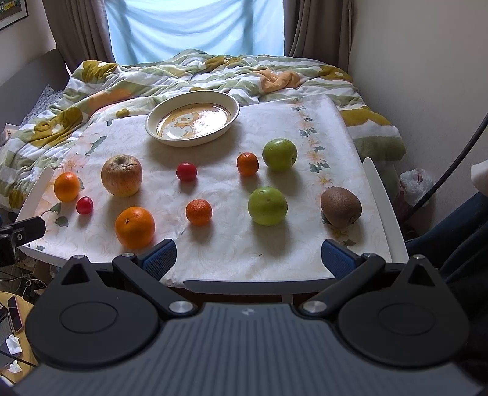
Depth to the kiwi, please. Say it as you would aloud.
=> Twenty-seven centimetres
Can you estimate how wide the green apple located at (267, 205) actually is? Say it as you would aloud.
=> Five centimetres
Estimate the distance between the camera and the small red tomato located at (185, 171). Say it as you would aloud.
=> Thirty-four centimetres
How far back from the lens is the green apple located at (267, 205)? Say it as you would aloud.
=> Twenty-seven centimetres
